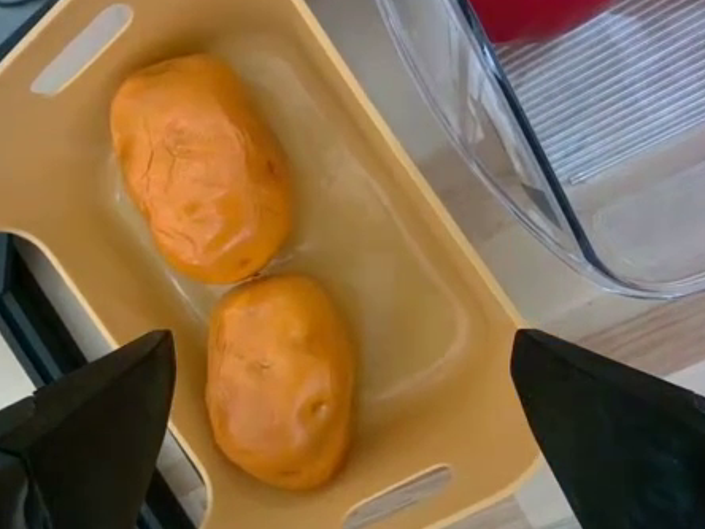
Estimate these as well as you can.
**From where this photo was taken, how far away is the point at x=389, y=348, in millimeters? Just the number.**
242

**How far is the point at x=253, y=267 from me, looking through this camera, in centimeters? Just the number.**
19.6

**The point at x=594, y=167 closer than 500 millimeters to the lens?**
yes

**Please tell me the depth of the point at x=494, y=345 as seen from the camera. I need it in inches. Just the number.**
9.0

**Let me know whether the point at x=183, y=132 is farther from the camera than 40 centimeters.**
no

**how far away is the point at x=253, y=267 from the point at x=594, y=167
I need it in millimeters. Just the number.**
144

